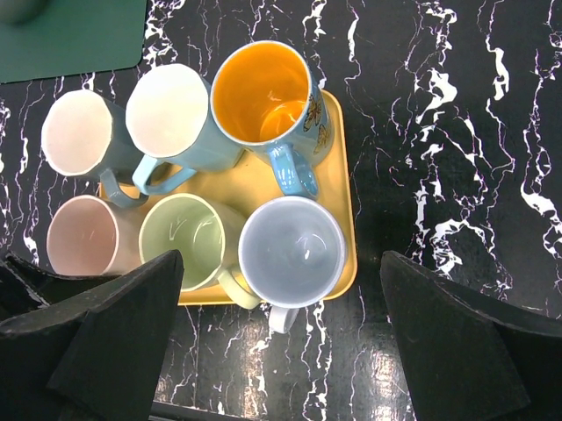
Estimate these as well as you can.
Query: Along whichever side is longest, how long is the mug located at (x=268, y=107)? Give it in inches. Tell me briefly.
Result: Maybe 5.1 inches.
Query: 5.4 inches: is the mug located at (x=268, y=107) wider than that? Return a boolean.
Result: False
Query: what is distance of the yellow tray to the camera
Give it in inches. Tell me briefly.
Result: It's about 15.2 inches away.
